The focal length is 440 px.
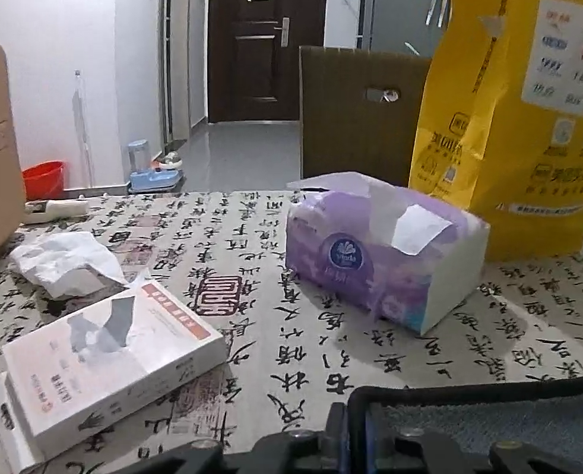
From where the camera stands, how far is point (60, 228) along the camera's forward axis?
1.522ft

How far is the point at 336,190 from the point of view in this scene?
30.4 cm

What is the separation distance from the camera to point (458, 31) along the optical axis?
0.346m

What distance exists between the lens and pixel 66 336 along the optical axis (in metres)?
0.254

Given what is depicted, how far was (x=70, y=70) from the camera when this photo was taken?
2.250m

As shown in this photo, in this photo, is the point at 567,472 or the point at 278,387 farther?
the point at 278,387

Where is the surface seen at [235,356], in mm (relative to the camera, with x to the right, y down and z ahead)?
(-37, 75, 273)

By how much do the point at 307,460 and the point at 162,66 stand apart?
3517mm

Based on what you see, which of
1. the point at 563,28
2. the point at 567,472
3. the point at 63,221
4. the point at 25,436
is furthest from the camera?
the point at 63,221

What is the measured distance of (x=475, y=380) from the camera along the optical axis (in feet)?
0.808

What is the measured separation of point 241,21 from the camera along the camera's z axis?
4038 mm

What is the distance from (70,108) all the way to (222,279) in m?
2.503

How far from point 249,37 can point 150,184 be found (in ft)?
7.432

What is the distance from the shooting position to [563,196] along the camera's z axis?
0.341m

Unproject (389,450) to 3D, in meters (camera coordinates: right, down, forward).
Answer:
(0.021, 0.048, 0.089)

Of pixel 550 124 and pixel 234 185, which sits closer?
pixel 550 124

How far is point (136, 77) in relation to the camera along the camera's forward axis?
2.634 metres

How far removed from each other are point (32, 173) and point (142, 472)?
2887mm

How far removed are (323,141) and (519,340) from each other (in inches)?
32.35

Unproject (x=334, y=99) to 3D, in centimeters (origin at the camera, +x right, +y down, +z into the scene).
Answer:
(9.3, -32.5, 100.8)

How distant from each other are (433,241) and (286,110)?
14.102 feet

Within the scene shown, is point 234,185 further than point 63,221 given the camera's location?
Yes

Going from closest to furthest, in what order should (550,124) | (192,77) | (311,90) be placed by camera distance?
(550,124) → (311,90) → (192,77)
